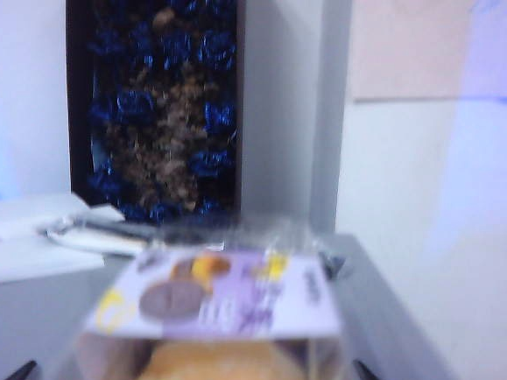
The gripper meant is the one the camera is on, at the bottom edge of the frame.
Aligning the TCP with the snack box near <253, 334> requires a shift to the right.
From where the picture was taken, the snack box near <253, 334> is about 4 inches away.
